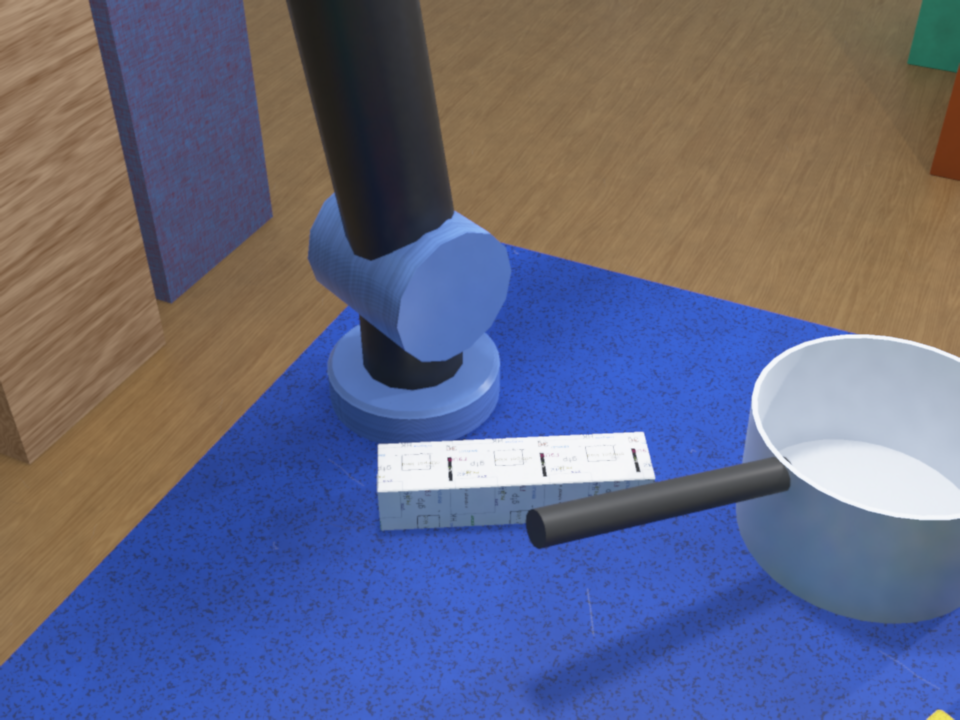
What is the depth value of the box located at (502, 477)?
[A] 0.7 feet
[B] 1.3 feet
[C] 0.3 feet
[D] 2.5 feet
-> [D] 2.5 feet
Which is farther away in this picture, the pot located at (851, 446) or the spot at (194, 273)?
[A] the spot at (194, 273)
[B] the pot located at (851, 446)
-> [A] the spot at (194, 273)
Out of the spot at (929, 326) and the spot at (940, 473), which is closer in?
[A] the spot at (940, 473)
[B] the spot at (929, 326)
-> [A] the spot at (940, 473)
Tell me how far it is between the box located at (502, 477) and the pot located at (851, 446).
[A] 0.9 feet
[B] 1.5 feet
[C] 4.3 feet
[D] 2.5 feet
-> [A] 0.9 feet
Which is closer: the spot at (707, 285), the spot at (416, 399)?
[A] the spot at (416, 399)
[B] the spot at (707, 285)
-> [A] the spot at (416, 399)
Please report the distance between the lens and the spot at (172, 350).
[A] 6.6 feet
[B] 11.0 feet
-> [A] 6.6 feet
